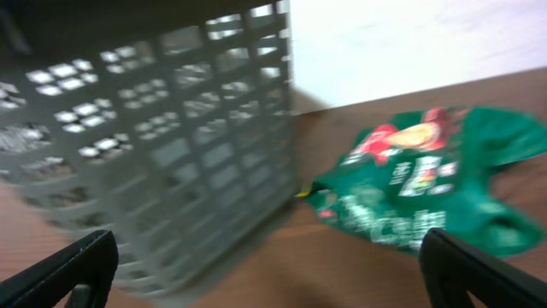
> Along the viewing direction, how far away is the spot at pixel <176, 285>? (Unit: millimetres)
247
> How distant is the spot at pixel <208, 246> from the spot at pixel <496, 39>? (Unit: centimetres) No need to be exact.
66
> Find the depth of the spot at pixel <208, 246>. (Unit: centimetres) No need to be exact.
26
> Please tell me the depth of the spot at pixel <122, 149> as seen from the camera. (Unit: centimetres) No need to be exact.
17
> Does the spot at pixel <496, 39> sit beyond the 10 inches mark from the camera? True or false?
True.
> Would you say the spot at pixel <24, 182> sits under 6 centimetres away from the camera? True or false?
False.
